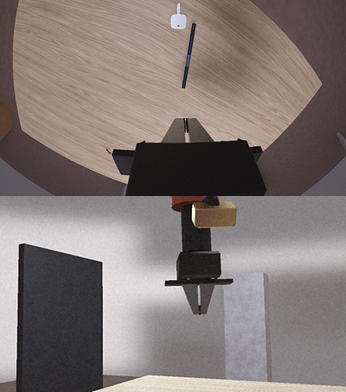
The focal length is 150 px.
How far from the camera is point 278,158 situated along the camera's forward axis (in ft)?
5.064

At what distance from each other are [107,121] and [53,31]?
259mm

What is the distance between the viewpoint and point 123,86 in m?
0.315

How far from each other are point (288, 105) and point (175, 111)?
301mm

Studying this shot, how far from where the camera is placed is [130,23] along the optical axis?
252 millimetres

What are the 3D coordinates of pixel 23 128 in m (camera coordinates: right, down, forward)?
(-0.597, 0.112, 0.402)

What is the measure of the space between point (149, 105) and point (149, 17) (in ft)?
0.599

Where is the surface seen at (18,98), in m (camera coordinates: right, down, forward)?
(-0.514, -0.008, 0.333)

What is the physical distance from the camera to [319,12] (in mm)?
718

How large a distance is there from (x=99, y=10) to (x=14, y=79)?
0.377 metres

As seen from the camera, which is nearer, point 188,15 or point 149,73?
point 188,15

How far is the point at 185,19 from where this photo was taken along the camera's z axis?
246 mm

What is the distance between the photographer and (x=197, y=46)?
0.893 feet

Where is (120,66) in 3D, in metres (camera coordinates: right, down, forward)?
(-0.103, -0.065, 0.292)

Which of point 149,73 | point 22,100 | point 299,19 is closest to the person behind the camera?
point 149,73

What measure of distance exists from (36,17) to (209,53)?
402 mm

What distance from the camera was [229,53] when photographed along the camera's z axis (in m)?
0.275

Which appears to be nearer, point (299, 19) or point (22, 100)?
point (22, 100)

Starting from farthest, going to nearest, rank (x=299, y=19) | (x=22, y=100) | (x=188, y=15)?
(x=299, y=19)
(x=22, y=100)
(x=188, y=15)

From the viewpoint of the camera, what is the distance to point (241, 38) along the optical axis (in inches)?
10.22

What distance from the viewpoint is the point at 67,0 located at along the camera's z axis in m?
0.218

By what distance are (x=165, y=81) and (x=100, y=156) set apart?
33.9 centimetres
